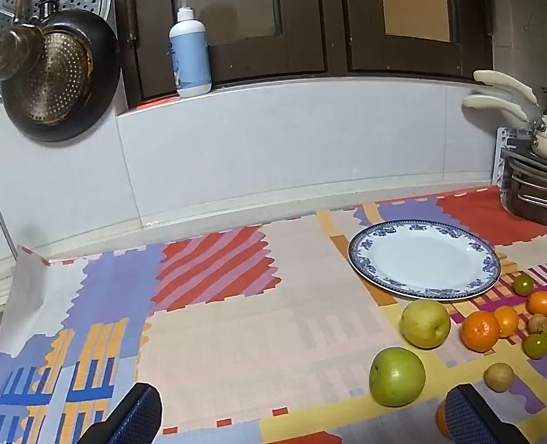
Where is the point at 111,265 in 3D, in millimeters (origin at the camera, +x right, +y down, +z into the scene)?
(-283, 64, 547)

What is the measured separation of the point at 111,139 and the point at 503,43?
0.807 meters

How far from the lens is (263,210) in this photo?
600 mm

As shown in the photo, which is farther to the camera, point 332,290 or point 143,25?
point 143,25

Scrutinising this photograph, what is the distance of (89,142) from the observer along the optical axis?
51.9 centimetres

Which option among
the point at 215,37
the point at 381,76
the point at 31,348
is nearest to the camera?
the point at 31,348

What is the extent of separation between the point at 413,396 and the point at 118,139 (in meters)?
0.554

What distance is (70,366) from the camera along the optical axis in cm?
33.7

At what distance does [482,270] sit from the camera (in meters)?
0.396

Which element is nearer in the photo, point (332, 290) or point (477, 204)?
point (332, 290)

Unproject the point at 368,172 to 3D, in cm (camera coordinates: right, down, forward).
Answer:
(17.4, -9.6, 61.8)

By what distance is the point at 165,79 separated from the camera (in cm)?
56.2

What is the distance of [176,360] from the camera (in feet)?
1.089

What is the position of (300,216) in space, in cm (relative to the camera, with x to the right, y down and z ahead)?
(4.7, -1.0, 61.2)

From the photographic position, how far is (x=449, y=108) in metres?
0.585

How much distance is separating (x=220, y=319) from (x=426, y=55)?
0.637 m

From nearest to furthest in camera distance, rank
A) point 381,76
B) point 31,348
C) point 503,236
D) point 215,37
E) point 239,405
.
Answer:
point 239,405 < point 31,348 < point 503,236 < point 215,37 < point 381,76

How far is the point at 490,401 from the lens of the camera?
224mm

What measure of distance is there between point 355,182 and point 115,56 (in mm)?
477

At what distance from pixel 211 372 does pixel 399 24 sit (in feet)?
2.275

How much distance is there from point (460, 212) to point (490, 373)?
42.0 cm

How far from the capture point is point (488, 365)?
26.2cm

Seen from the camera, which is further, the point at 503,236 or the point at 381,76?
the point at 381,76
